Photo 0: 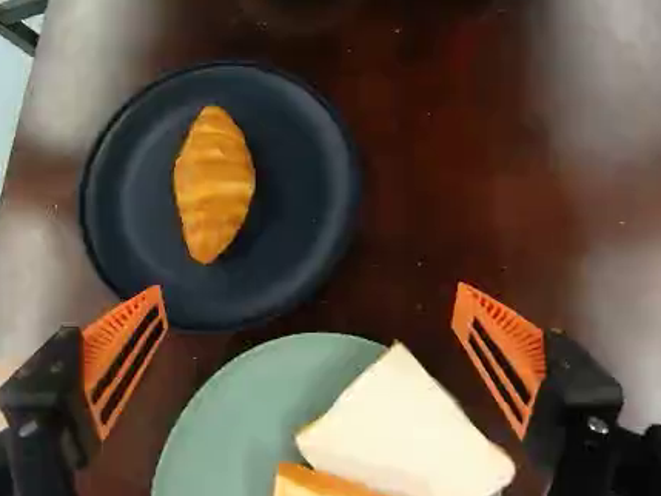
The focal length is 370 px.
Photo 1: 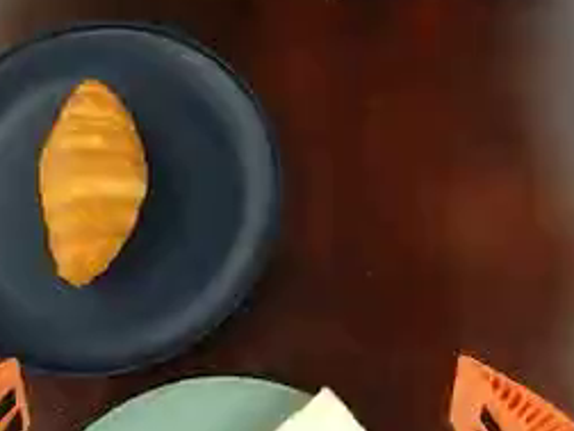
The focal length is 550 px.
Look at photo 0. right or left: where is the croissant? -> left
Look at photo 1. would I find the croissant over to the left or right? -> left
